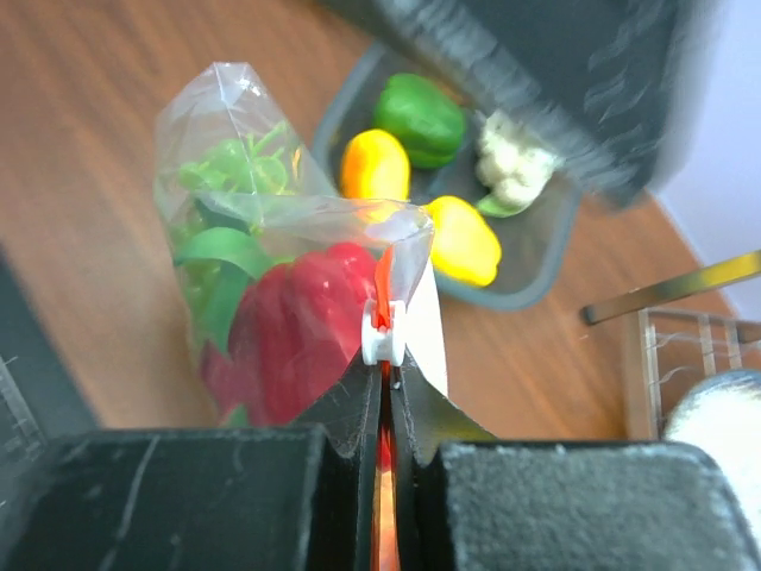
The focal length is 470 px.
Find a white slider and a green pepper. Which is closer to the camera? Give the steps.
White slider: pixel (384, 344), depth ≈ 11.8 cm
Green pepper: pixel (416, 112), depth ≈ 43.4 cm
Compare the depths: 11.8 < 43.4
Closer to the camera: white slider
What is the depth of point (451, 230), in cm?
41.3
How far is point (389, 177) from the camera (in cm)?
41.3
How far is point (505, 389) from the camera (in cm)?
46.2
